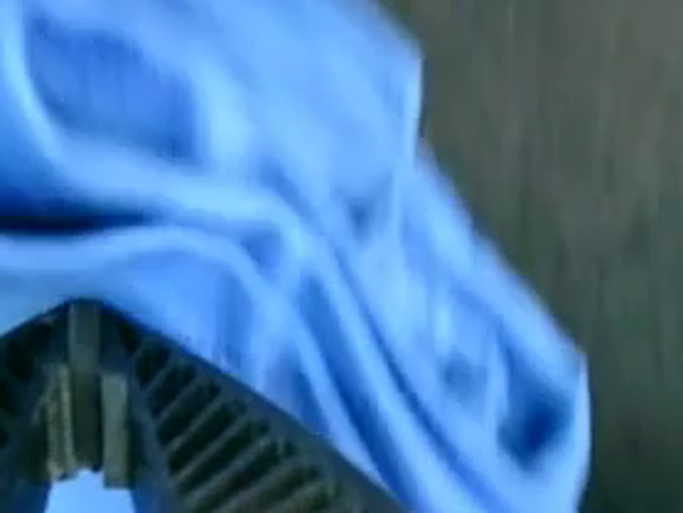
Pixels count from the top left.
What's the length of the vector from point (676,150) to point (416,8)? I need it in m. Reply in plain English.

The actual distance between point (676,150) and point (416,8) is close to 0.039 m.

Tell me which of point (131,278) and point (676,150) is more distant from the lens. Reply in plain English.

Comparing point (676,150) and point (131,278), the more distant object is point (676,150).

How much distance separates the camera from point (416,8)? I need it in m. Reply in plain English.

The camera is separated from point (416,8) by 0.148 m.

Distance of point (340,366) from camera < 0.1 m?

no

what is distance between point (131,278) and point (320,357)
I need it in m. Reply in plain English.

Point (131,278) and point (320,357) are 0.027 m apart.

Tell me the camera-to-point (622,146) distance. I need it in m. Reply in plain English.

Relative to the camera, point (622,146) sits at a depth of 0.152 m.

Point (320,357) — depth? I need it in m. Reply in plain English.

The camera sees point (320,357) at a depth of 0.142 m.

